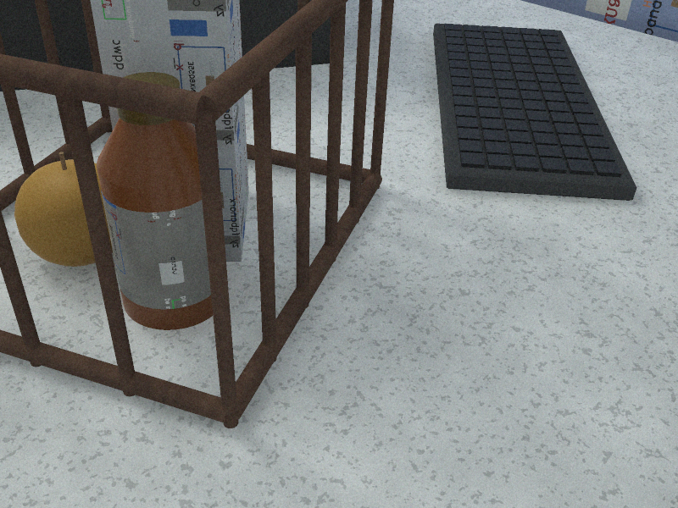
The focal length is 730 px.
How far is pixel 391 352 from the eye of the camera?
38.5cm

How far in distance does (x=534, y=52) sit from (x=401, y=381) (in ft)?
1.417

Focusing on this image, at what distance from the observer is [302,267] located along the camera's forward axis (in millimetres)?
392

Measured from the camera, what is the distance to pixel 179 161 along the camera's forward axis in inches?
13.49

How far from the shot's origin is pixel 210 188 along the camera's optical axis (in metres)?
0.261

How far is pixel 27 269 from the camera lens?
430mm

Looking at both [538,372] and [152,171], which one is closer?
[152,171]

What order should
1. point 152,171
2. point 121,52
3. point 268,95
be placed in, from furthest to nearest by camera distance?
1. point 121,52
2. point 152,171
3. point 268,95

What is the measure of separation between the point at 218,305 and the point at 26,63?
0.114 metres

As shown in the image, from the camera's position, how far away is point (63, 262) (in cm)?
41.4

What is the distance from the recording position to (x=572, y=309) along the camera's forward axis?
16.43 inches

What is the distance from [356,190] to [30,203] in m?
0.191

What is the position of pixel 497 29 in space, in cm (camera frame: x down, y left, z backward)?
(-22.5, -15.9, -72.9)

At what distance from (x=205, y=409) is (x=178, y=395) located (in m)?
0.015

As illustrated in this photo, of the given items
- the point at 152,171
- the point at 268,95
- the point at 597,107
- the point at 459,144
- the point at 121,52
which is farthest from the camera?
the point at 597,107

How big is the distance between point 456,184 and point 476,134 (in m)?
0.059

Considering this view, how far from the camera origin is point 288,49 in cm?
29.2

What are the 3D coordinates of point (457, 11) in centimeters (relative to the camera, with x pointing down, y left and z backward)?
(-27.2, -13.3, -81.8)

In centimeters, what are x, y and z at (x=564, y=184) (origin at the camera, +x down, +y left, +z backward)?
(-4.9, -15.7, -50.6)

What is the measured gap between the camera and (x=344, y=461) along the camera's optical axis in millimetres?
329

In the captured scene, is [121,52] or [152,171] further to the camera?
[121,52]

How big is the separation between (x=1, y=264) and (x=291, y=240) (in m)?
0.181

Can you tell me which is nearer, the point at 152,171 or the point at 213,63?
the point at 152,171
